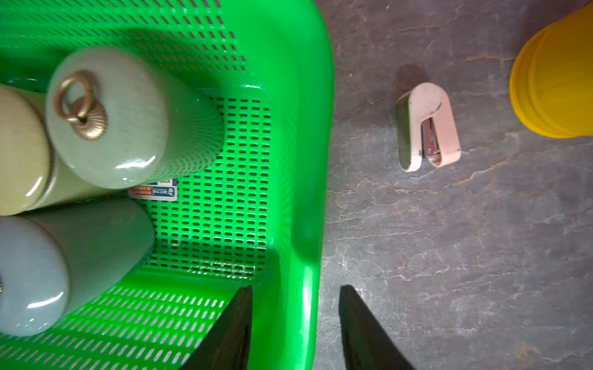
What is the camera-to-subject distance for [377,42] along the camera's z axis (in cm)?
18.9

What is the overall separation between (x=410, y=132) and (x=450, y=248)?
0.12 m

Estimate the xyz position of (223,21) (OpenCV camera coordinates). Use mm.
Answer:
(-45, -96, 133)

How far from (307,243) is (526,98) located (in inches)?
8.58

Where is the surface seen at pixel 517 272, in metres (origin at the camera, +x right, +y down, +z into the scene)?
(0.216, 0.081, 0.199)

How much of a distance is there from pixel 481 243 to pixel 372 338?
208 mm

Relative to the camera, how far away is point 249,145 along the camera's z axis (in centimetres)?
20.5

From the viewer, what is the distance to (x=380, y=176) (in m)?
0.20

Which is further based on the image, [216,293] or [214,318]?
[216,293]

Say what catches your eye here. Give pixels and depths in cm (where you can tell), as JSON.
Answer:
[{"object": "small pink-and-white stapler", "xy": [426, 128], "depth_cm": 17.3}, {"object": "green basket", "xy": [289, 161]}]

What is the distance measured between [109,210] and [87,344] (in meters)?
0.10

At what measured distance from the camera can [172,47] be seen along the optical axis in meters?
0.16

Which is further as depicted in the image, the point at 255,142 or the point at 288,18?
the point at 255,142

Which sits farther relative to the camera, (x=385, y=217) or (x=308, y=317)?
(x=385, y=217)

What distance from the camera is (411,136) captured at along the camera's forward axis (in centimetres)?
17.1

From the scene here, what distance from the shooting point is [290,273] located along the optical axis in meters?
0.12

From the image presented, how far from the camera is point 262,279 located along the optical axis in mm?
217

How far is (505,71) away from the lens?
0.601 ft
